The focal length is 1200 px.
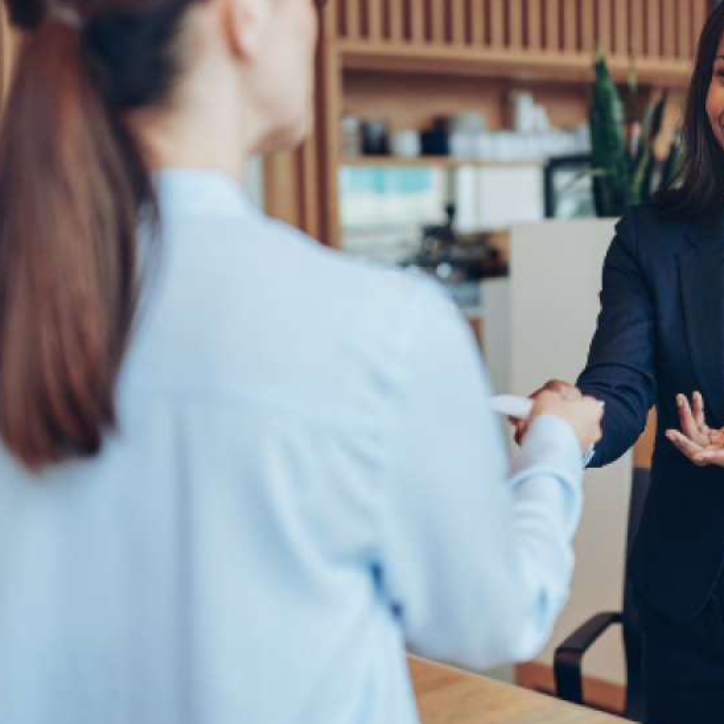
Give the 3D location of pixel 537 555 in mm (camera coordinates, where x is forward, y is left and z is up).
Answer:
(804, -118, -130)

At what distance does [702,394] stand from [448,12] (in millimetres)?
4762

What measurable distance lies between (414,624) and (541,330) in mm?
2743

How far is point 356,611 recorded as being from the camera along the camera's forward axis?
0.71 meters

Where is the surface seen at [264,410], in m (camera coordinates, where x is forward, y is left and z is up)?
(0.66, 0.05, -0.03)

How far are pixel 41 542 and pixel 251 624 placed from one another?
131mm

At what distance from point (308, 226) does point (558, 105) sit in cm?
208

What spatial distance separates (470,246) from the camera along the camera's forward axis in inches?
242

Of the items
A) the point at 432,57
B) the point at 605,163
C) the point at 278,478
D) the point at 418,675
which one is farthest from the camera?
the point at 432,57

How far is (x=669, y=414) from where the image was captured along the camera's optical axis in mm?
1774

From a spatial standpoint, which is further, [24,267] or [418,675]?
[418,675]

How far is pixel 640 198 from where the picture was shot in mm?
3290

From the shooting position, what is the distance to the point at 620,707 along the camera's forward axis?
11.0 ft

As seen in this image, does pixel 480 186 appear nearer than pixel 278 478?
No

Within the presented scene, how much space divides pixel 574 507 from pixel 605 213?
8.38 ft

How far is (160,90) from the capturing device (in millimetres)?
736

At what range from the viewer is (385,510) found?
689mm

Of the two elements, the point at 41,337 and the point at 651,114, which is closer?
the point at 41,337

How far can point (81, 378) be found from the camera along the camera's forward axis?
2.18 feet

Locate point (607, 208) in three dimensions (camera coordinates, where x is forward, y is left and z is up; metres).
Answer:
(3.32, -0.69, 0.43)

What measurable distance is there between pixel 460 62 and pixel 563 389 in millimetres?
5015

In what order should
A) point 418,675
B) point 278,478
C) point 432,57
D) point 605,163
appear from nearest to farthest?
point 278,478 → point 418,675 → point 605,163 → point 432,57

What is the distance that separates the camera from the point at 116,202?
0.69 m
